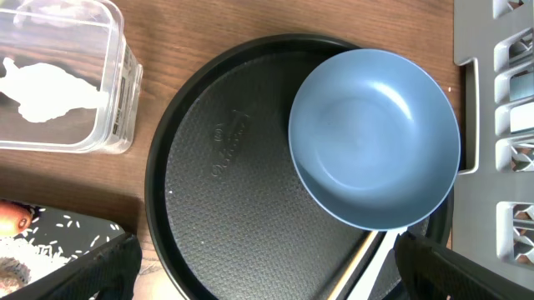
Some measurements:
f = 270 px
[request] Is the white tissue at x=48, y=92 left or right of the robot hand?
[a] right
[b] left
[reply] b
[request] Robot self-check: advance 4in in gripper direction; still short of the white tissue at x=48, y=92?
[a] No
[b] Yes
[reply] b
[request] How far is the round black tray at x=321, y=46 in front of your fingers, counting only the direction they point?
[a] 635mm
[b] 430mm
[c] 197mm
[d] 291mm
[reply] d
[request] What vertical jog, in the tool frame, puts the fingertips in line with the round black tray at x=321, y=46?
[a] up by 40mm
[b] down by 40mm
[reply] a
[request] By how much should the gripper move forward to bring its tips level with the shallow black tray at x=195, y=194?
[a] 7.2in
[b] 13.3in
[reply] a
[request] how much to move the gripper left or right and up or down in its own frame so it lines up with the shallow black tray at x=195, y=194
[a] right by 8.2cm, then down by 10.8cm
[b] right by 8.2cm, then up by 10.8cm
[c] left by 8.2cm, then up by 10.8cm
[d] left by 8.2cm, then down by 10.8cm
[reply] d
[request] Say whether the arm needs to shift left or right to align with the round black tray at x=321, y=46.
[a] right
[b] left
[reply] a
